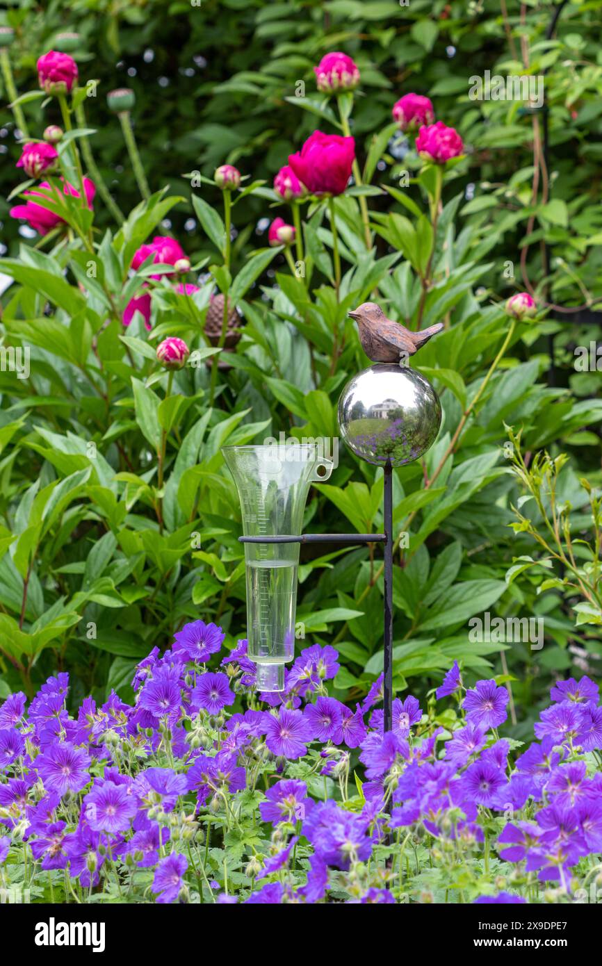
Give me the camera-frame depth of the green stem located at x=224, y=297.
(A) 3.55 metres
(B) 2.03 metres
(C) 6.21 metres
B
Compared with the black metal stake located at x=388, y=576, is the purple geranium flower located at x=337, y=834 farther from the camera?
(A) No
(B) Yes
A
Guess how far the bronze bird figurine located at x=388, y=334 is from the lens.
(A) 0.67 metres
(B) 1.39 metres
B
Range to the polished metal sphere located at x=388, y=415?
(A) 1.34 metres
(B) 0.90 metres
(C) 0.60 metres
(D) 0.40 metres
A
